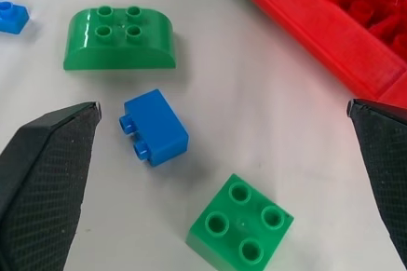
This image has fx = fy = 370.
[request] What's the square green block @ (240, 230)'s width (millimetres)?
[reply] 31 mm
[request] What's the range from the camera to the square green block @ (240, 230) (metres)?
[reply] 0.147 m
